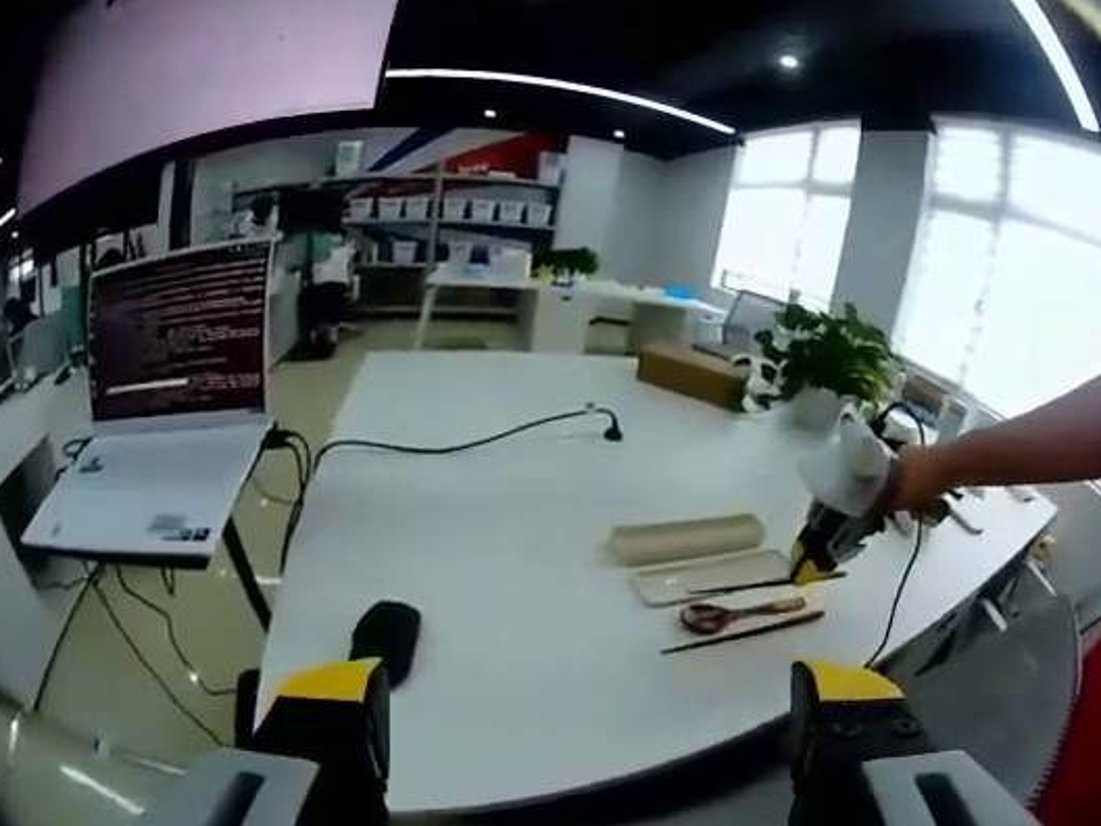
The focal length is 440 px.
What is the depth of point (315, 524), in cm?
49.0
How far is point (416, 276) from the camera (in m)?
5.00
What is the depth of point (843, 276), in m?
2.85
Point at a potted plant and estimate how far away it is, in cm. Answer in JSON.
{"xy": [824, 366], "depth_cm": 108.9}
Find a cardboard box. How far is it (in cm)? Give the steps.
Pixel: (676, 368)
Edge pixels: (641, 357), (742, 389)
Apparent size = √((742 − 641)² + (389 − 357)²) = 106 px
True size ≈ 29.5 cm
Depth = focal length × true size ÷ apparent size = 440 × 29.5 ÷ 106 = 122.5 cm
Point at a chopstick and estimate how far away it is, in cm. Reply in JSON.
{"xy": [812, 616], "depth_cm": 49.9}
